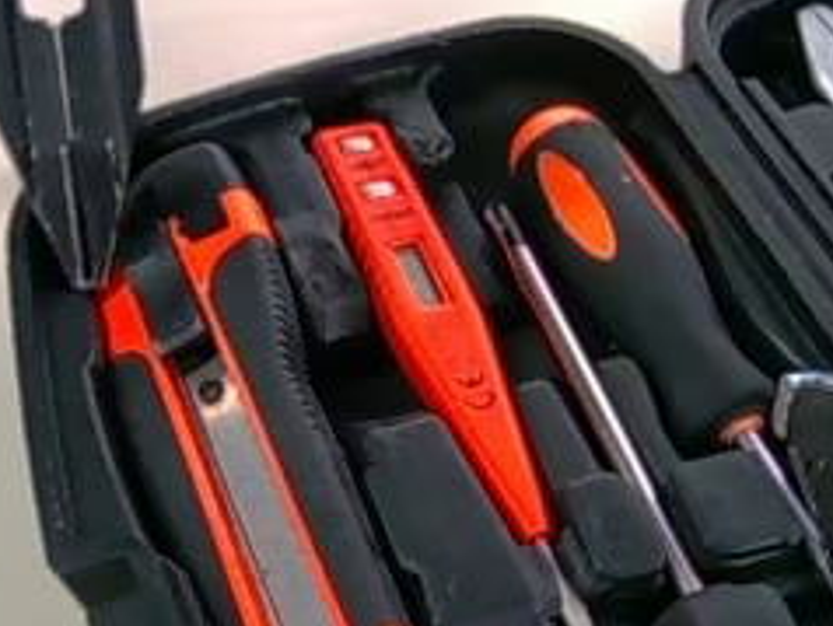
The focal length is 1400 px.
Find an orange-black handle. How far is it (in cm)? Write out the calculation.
Position in the image: (435, 326)
Edges: (398, 352), (482, 310)
Size in the image = sqrt((482 - 398)^2 + (352 - 310)^2) = 94 px
Actual size: about 1.8 cm
Distance from the camera = focal length * actual size / size in the image = 1400 * 1.8 / 94 = 26.8 cm
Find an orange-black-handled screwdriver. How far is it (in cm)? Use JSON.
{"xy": [607, 229], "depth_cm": 26.7}
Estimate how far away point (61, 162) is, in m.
0.266
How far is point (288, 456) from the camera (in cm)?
24.1
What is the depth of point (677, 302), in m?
0.255
